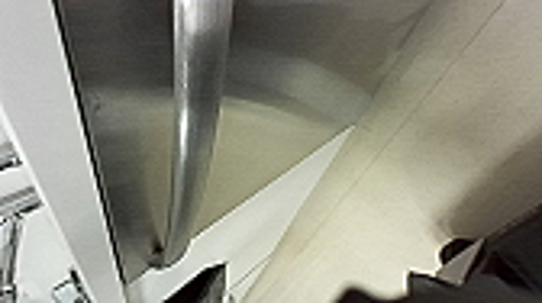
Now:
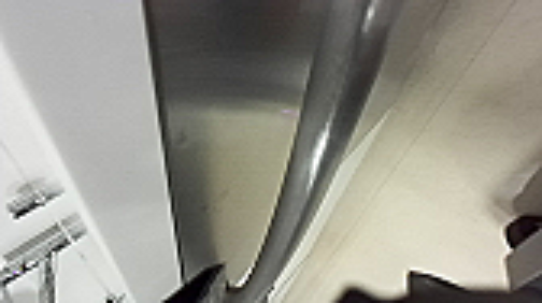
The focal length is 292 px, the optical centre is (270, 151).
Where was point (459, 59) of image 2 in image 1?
[418, 89]
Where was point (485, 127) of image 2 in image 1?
[435, 154]
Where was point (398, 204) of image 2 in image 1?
[356, 216]
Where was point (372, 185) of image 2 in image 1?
[335, 195]
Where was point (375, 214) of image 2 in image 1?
[336, 223]
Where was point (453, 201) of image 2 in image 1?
[403, 219]
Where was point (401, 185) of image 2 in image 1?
[360, 198]
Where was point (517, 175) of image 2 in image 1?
[458, 202]
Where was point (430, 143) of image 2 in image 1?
[388, 162]
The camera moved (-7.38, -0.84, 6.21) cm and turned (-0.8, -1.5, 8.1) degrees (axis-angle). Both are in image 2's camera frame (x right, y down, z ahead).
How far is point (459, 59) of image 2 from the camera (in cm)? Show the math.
In image 1: (418, 89)
Lens distortion: small
Without the rotation = (418, 89) rotated by (0.8, 1.5, -8.1) degrees = (418, 63)
Shift in x = 418 - 459 = -41 px
Pixels from centre = 418 - 270 = 148 px
Depth = (focal length * move right - pixels from centre * move ahead) / shift = (292 * (-7.38) - 148 * 6.21) / (-41) = (-2154.96 - 919.08) / (-41) = -3074.04 / (-41) = 75.0 cm
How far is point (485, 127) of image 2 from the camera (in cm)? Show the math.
In image 1: (435, 154)
Lens distortion: small
Without the rotation = (435, 154) rotated by (0.8, 1.5, -8.1) degrees = (444, 126)
Shift in x = 444 - 485 = -41 px
Pixels from centre = 444 - 270 = 174 px
Depth = (focal length * move right - pixels from centre * move ahead) / shift = (292 * (-7.38) - 174 * 6.21) / (-41) = (-2154.96 - 1080.54) / (-41) = -3235.5 / (-41) = 78.9 cm
